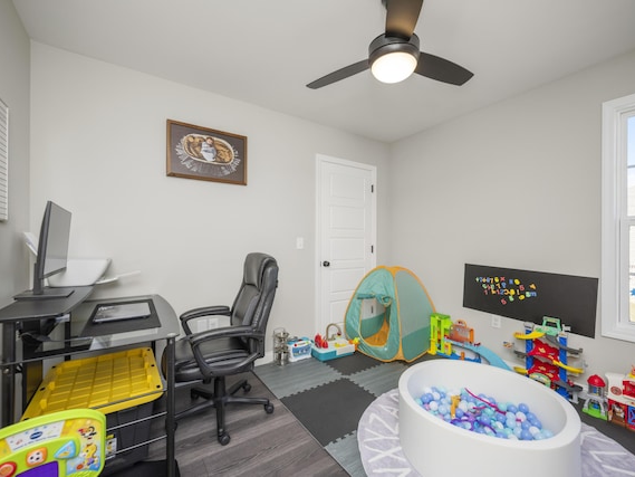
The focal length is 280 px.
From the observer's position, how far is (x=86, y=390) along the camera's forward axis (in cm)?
150

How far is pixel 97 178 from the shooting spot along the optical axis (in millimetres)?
2159

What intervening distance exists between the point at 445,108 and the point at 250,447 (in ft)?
10.8

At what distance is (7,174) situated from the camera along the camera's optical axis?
5.35 feet

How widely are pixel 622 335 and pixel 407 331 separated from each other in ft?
5.25

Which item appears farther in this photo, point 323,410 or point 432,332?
point 432,332

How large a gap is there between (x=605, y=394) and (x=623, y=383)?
207 mm

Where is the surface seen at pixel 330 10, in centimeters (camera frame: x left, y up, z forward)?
(-8, 134, 164)

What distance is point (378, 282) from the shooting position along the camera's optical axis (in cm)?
315

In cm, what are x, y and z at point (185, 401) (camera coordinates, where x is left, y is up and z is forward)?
(99, -123, 214)

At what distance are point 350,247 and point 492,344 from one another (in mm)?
1792

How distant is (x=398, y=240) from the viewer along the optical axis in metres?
3.74

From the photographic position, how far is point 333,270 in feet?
10.9

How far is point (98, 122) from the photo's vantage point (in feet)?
7.10

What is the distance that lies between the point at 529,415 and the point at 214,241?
8.60 ft

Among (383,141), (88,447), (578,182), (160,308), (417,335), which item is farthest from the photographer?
(383,141)

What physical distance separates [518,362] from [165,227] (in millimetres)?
3373

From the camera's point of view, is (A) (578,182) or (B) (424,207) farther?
(B) (424,207)

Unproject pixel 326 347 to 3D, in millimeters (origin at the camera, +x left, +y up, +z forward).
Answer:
(-101, -1145, 2914)

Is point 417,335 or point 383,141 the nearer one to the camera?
point 417,335

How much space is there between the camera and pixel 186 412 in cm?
181

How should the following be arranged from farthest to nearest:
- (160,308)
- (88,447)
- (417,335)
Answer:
(417,335)
(160,308)
(88,447)

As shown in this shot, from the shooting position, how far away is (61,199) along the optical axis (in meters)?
2.06
